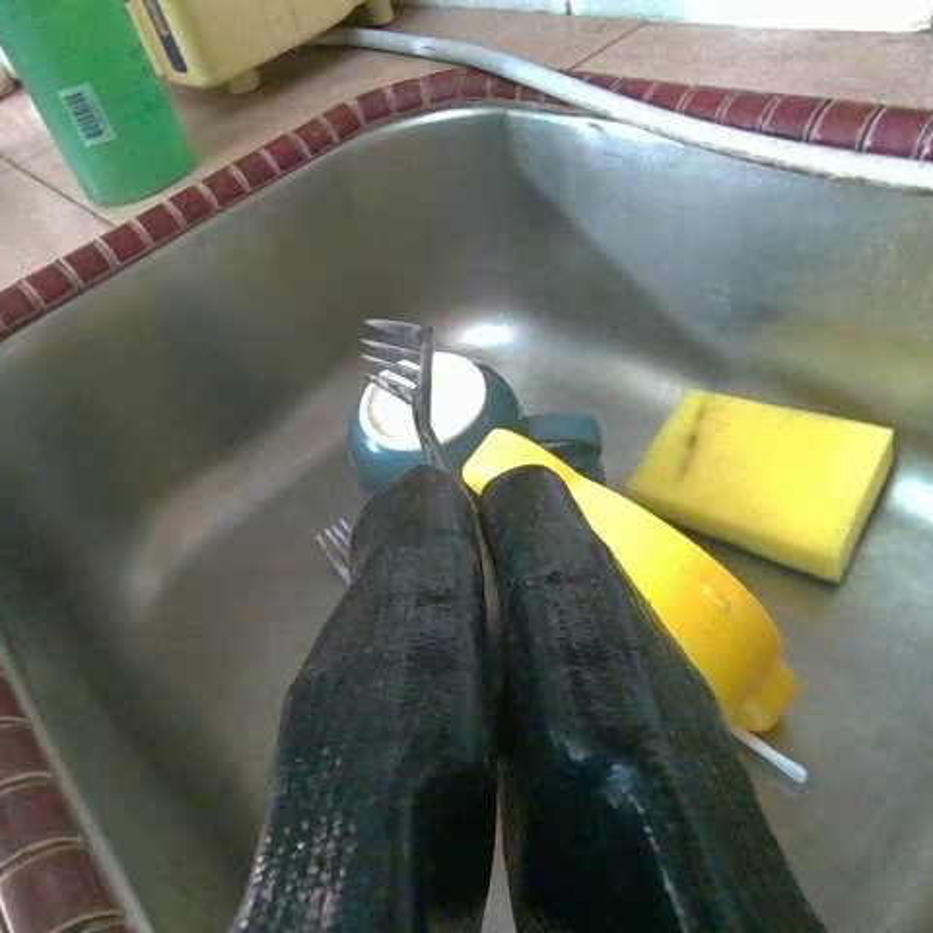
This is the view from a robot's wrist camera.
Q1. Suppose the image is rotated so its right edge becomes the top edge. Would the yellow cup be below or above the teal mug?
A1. Above

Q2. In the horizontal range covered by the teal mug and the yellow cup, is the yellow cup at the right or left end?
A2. Right

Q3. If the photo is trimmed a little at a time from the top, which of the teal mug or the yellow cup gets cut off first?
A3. The teal mug

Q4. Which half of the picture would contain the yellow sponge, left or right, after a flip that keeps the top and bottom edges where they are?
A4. Left

